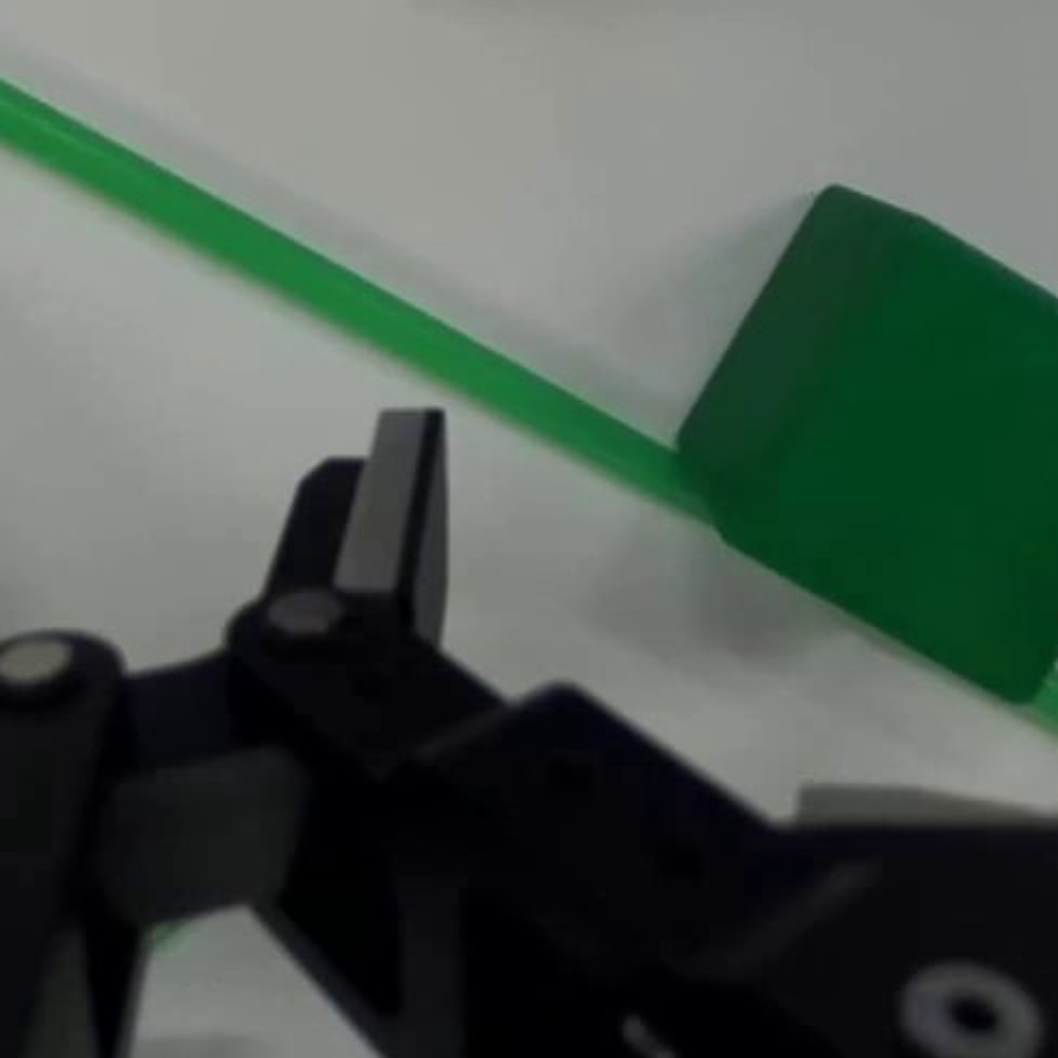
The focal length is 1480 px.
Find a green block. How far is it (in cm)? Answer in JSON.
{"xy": [942, 438], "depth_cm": 19.2}
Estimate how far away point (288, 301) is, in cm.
23.6
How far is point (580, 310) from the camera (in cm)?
23.8
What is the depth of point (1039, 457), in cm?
19.2
